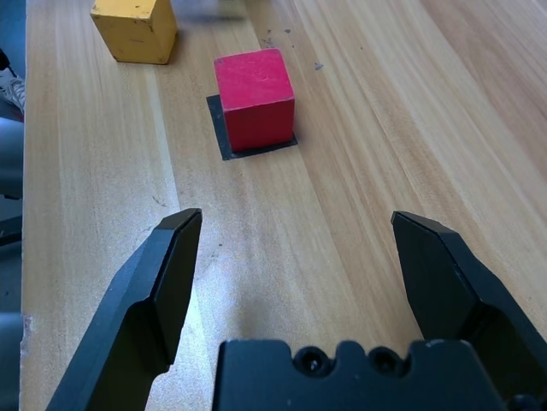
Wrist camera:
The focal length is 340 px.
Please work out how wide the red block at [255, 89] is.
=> 4.0cm
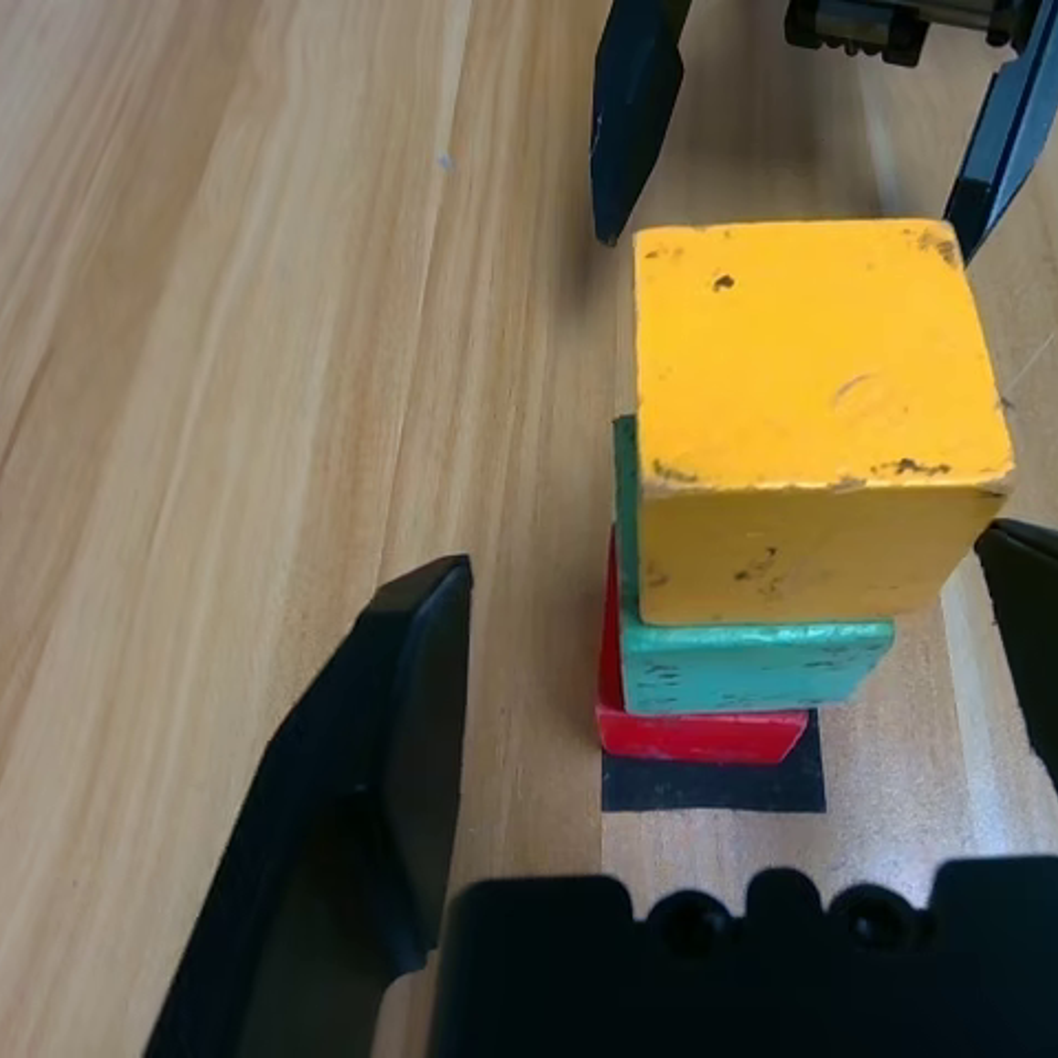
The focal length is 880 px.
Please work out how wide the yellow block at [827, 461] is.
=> 3.9cm
